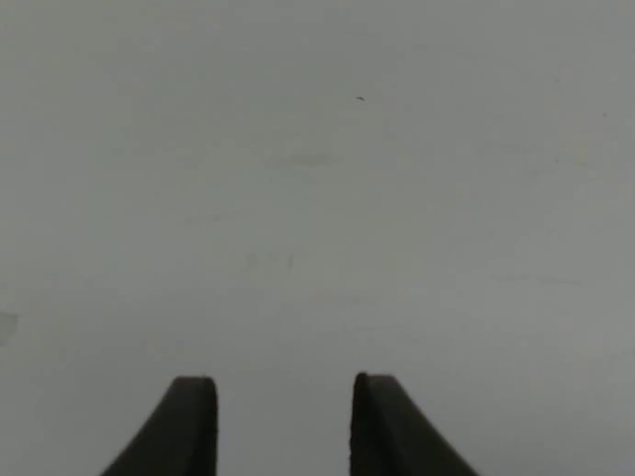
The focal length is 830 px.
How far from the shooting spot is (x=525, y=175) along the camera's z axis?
1.096 ft

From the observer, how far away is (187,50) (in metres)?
0.382

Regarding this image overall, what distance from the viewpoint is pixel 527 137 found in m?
0.351

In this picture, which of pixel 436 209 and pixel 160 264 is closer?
pixel 160 264

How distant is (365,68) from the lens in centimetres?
38.0

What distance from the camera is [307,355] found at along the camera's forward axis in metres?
0.262

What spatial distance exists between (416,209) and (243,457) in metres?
0.122

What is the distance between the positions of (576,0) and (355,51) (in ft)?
0.426

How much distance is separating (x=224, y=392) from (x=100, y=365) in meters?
0.040

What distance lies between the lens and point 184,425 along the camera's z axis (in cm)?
9.8

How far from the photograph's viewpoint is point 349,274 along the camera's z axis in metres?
0.288

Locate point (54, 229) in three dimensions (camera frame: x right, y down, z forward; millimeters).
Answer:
(-94, -3, 293)

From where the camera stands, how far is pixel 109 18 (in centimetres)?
39.8

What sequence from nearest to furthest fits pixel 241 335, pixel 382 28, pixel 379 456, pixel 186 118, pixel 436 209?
pixel 379 456
pixel 241 335
pixel 436 209
pixel 186 118
pixel 382 28

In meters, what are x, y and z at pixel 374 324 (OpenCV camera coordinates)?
(0.018, 0.028, 0.273)

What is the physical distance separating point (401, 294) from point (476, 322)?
2.6 centimetres

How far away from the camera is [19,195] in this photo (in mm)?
304

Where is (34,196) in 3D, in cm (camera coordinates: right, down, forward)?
(-10.6, -1.6, 30.4)

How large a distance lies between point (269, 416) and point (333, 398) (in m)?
0.020

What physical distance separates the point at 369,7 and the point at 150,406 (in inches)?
9.99

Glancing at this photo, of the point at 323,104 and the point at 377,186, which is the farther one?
the point at 323,104

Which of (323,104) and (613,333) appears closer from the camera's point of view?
(613,333)

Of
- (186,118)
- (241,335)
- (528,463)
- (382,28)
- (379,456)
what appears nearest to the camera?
(379,456)
